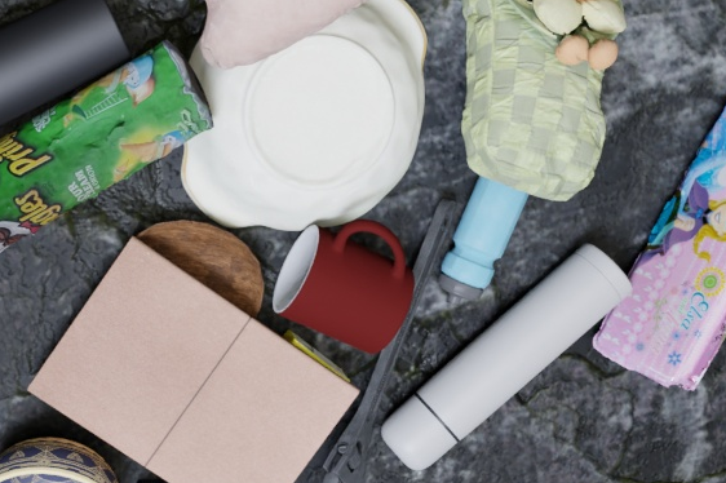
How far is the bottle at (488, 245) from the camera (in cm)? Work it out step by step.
Edges: (503, 184), (455, 295)
Real span across the line of sight ≈ 9.4 cm
Span in pixels = √((503 - 455)² + (295 - 184)²) = 121 px
Focal length ≈ 1190 px
Depth = focal length × real span / span in pixels = 1190 × 9.4 / 121 = 92.4 cm
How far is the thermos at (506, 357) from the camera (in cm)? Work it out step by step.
Edges: (393, 453), (613, 261)
Real span across the line of sight ≈ 23.2 cm
Span in pixels = √((613 - 393)² + (453 - 261)²) = 292 px
Depth = focal length × real span / span in pixels = 1190 × 23.2 / 292 = 94.5 cm
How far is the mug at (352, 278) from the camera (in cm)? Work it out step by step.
Edges: (286, 256), (409, 307)
Real span across the line of sight ≈ 10.0 cm
Span in pixels = √((409 - 286)² + (307 - 256)²) = 133 px
Depth = focal length × real span / span in pixels = 1190 × 10.0 / 133 = 89.5 cm
